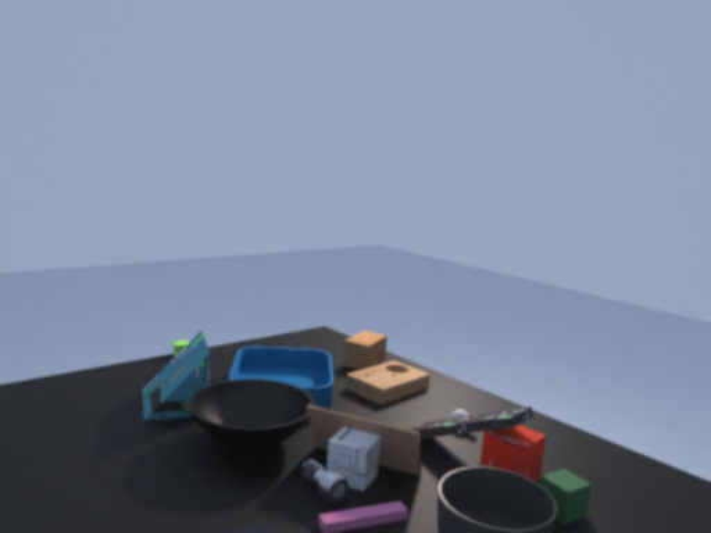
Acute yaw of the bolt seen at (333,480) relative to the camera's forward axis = 39°
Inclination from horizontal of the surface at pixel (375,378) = 2°
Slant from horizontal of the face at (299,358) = 90°
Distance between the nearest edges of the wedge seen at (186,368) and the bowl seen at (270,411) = 1.5cm
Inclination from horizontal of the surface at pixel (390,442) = 66°
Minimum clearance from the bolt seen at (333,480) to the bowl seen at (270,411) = 4.7cm
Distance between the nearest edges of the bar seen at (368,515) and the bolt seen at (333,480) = 2.5cm
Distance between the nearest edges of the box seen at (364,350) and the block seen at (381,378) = 3.3cm
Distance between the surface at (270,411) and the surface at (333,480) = 20.7cm
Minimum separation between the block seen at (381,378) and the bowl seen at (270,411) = 14.3cm
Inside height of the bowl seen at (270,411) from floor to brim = 4.8cm
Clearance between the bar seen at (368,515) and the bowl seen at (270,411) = 12.6cm
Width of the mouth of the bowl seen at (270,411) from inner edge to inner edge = 14.6cm
